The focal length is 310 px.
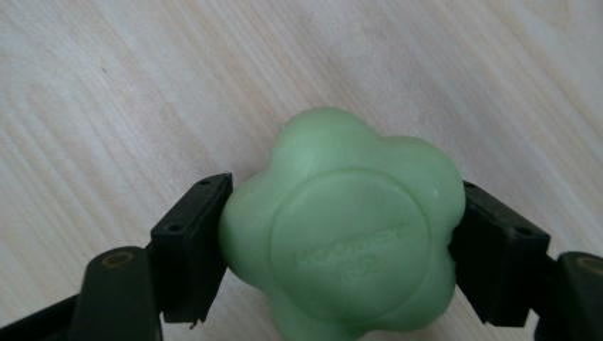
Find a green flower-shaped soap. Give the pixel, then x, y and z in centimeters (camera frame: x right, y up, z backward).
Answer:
(342, 228), at (0.9, -1.2, -6.6)

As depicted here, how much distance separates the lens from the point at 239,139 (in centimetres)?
11.1

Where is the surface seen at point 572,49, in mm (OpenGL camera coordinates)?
(99, 44, -112)

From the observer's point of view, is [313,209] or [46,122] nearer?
[313,209]

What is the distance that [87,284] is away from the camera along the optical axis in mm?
55

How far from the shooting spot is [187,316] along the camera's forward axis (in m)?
0.069

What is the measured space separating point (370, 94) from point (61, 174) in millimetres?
114

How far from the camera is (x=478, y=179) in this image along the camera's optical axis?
0.114m

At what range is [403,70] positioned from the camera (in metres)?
0.111

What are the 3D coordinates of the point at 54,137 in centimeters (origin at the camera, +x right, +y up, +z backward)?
(-8.7, 1.2, -10.8)

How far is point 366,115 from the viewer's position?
0.112 m

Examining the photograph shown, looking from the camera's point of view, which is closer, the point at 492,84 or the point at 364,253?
the point at 364,253

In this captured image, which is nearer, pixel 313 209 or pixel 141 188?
pixel 313 209

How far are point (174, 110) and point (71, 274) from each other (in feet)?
0.231

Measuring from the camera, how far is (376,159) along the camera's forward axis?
6.8cm

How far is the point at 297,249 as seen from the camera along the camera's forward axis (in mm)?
67

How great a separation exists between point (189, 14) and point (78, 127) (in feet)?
0.183
